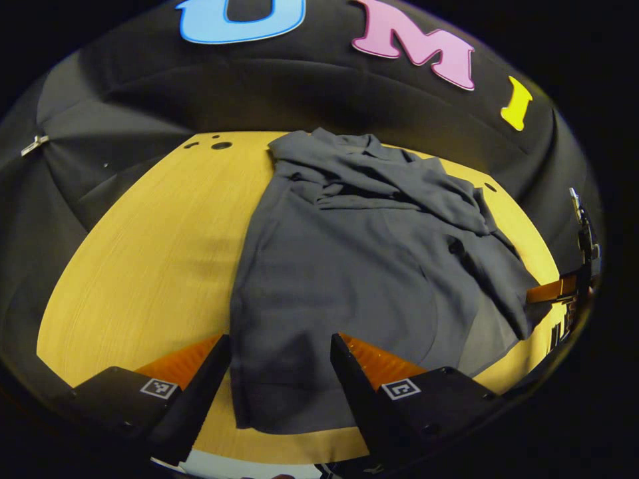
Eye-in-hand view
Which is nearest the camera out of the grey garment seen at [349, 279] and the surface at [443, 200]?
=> the grey garment seen at [349, 279]
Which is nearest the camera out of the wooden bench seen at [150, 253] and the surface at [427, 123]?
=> the wooden bench seen at [150, 253]
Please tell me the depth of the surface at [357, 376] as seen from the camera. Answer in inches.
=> 3.4 inches
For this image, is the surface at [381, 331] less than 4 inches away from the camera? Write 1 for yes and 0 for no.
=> 0
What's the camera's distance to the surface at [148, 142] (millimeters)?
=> 425 millimeters
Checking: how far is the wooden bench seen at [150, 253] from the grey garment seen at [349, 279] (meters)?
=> 0.234 meters
